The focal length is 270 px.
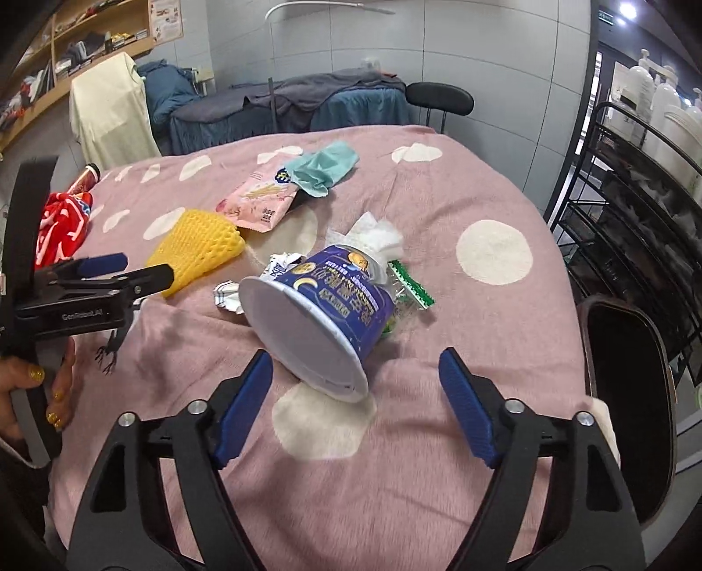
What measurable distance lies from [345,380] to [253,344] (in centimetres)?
8.6

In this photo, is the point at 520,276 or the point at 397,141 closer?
the point at 520,276

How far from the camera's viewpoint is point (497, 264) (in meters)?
0.188

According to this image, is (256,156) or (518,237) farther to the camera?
(256,156)

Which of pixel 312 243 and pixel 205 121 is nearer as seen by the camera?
pixel 312 243

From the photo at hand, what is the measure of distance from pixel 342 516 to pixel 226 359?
5.02 inches

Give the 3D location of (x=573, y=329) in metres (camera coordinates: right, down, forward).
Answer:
(0.161, 0.033, 0.151)

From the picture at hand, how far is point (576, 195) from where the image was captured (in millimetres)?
480

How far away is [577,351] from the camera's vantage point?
138 millimetres

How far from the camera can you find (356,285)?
5.46 inches

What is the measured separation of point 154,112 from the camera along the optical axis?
4.280ft

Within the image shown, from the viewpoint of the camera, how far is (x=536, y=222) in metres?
0.229

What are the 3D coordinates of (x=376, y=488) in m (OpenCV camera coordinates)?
(0.009, 0.095, 0.099)

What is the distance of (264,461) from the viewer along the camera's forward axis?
0.362 feet

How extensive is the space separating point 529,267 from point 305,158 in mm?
250

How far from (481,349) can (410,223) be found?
12.6 cm

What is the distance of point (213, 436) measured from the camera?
6.1 centimetres
